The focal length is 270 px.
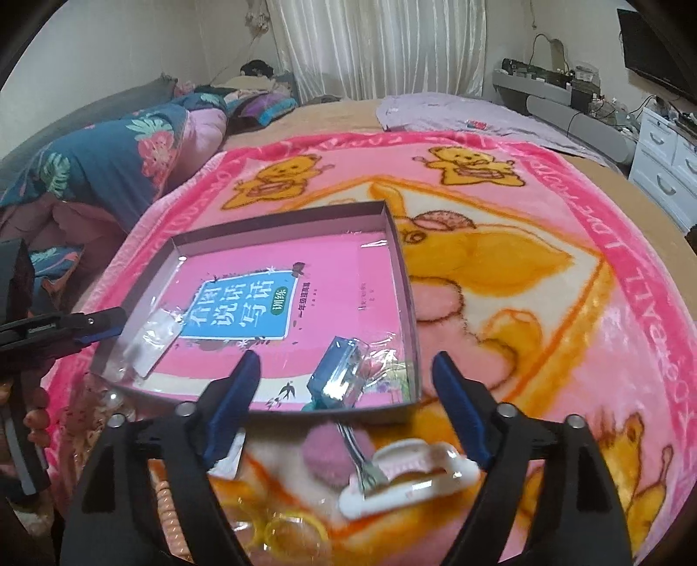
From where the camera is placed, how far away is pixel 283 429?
15.9 centimetres

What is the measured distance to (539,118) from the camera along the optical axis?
1.34m

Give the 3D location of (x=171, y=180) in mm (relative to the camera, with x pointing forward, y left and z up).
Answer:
(523, 433, 264)

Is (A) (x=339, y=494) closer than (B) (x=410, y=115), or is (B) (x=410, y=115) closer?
(A) (x=339, y=494)

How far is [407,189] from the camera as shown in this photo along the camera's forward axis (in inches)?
14.74

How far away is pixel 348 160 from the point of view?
491mm

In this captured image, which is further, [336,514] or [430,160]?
[430,160]

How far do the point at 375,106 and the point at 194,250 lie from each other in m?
1.11

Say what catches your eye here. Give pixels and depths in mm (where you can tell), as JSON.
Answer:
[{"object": "pink pompom", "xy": [329, 455], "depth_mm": 120}, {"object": "shallow grey box lid", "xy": [403, 279], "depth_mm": 205}, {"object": "pink bear blanket", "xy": [523, 305], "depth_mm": 202}, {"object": "white hair clip", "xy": [410, 477], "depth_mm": 110}, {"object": "small blue clear box", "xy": [338, 377]}]

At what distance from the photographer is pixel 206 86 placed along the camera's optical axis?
4.608 ft

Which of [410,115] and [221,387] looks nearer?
[221,387]

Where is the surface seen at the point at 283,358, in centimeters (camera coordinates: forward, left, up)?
(20.0, 4.8, -5.6)

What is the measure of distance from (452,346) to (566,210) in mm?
323

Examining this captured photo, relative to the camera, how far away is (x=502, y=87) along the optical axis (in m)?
1.73

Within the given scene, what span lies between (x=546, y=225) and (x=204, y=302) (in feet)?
1.41

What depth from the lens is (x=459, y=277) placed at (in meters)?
0.24

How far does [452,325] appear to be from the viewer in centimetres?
20.5

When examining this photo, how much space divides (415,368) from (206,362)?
0.565 ft
